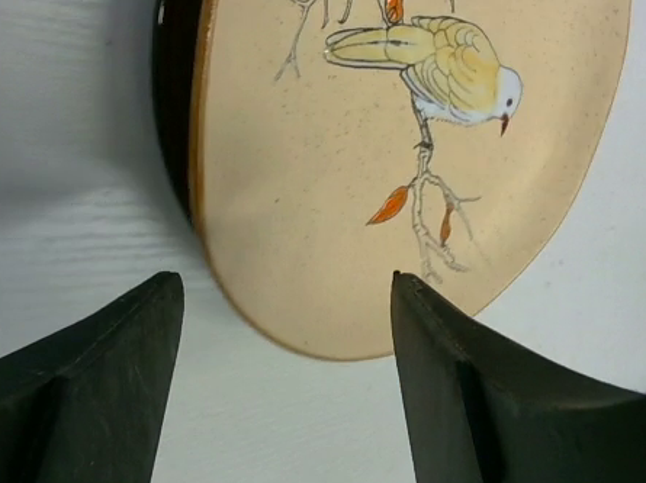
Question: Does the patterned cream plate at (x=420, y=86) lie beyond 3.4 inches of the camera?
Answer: Yep.

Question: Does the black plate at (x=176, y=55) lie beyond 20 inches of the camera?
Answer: Nope.

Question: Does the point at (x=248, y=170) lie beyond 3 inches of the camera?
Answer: Yep.

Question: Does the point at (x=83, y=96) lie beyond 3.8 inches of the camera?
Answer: Yep.

